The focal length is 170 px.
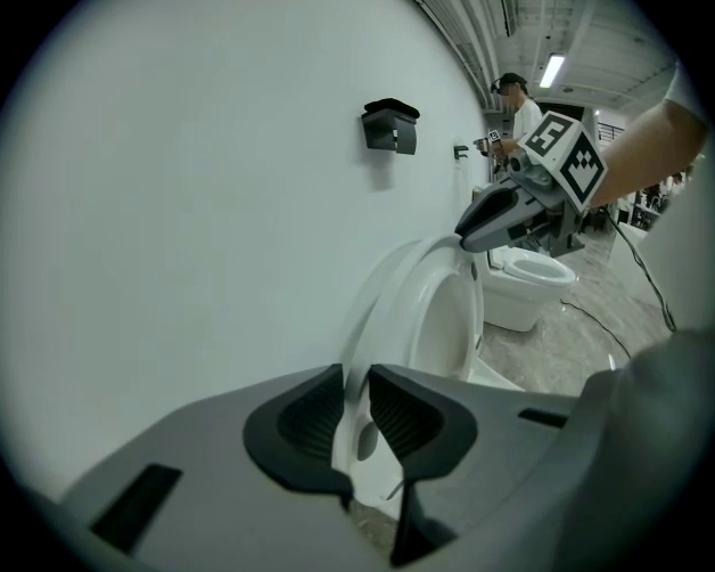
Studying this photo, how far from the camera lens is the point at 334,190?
0.423 metres

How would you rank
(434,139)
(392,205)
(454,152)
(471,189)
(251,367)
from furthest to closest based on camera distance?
(471,189), (454,152), (434,139), (392,205), (251,367)

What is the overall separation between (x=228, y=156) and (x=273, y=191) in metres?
0.117

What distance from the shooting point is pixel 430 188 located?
2.739 ft

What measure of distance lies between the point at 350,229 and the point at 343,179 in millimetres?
145

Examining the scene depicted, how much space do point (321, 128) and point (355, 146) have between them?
12.4 cm

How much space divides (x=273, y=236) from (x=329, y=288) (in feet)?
0.699

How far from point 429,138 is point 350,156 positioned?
0.684 metres

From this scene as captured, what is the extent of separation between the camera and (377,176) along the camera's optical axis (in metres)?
0.521

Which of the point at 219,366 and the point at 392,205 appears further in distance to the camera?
the point at 392,205

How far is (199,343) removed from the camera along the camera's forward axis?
0.886 ft

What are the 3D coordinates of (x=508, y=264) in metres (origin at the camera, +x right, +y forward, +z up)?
(0.817, 0.757, 0.111)

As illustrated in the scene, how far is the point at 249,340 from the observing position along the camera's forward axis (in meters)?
0.351

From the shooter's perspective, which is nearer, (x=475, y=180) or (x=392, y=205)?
(x=392, y=205)

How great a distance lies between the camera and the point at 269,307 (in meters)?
0.372

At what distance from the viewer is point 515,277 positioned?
720 mm

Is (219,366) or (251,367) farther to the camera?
(251,367)

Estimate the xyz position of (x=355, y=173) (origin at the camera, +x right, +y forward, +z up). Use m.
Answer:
(-0.005, 0.458, 0.333)

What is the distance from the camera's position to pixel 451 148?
3.314 feet

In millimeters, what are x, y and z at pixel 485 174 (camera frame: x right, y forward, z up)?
(1978, 2017, 1707)

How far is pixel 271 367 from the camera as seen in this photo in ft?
1.326

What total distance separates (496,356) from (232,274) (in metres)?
1.226

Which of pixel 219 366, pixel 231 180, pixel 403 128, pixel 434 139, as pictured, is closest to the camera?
pixel 231 180
